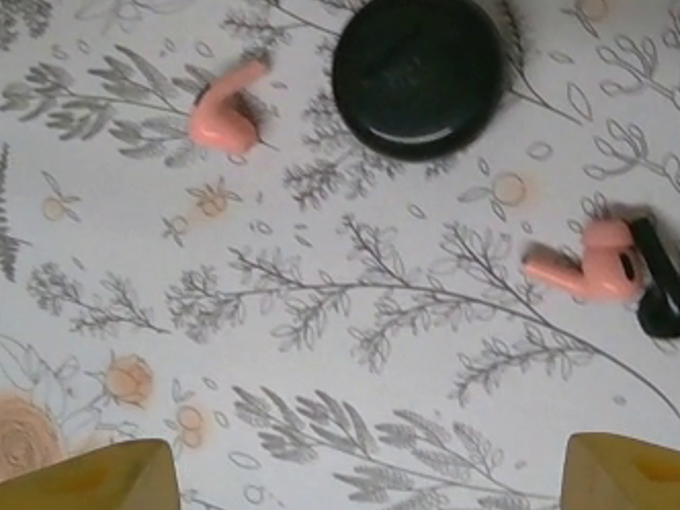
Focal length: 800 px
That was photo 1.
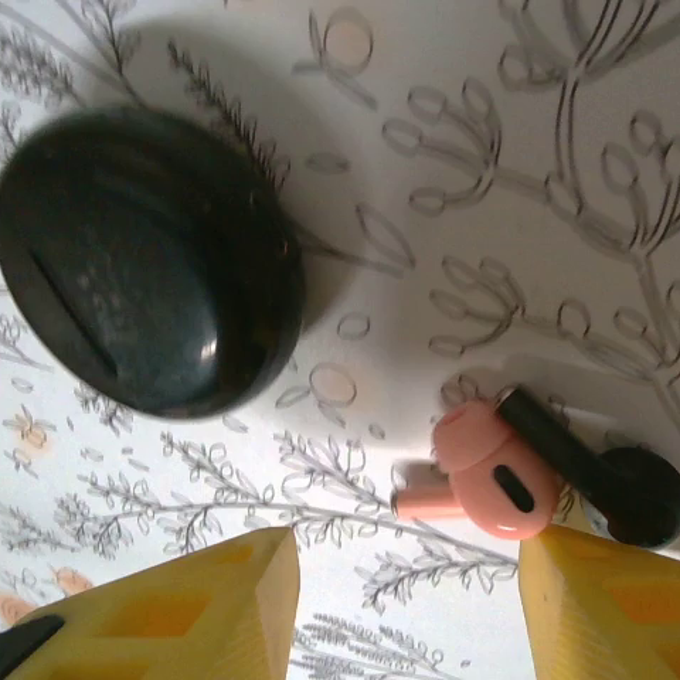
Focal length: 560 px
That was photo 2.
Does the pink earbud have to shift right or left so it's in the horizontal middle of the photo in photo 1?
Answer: right
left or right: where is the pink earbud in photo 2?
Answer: right
